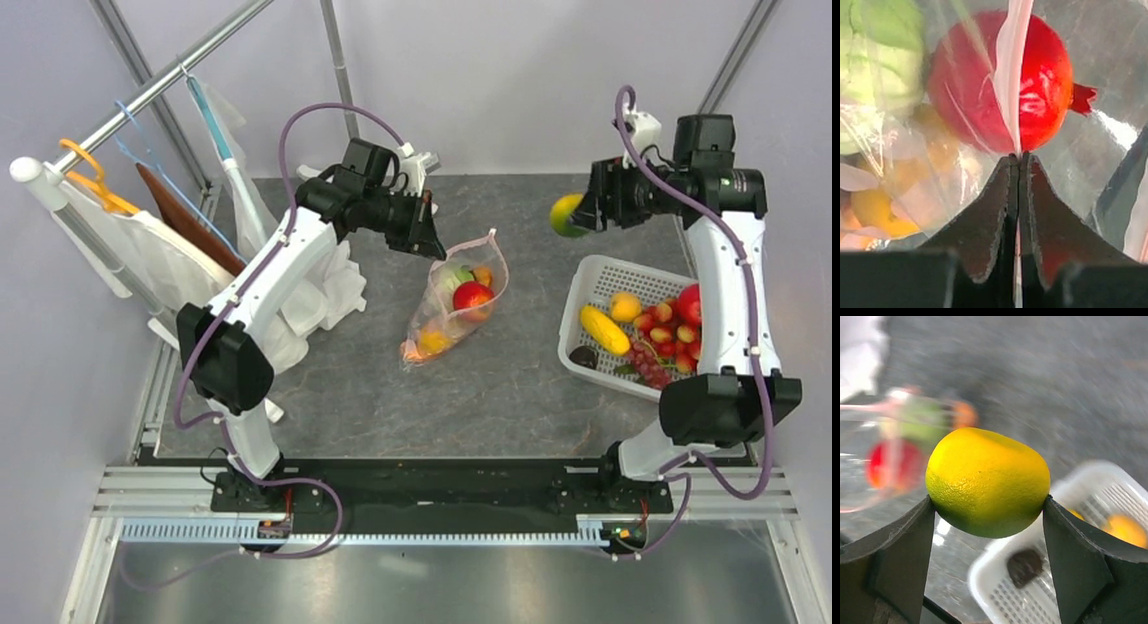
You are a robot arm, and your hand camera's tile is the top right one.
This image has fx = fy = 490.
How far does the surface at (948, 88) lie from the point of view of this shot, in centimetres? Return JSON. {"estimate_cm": 23.6}
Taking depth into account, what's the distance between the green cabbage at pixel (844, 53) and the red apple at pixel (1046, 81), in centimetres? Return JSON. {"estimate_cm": 9.7}
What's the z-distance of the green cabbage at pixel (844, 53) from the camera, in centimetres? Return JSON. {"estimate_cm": 23.1}
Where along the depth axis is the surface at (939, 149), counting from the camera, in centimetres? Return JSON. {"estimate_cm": 25.2}
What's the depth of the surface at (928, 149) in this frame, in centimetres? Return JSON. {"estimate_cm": 25.5}
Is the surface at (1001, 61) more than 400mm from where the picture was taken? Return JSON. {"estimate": false}
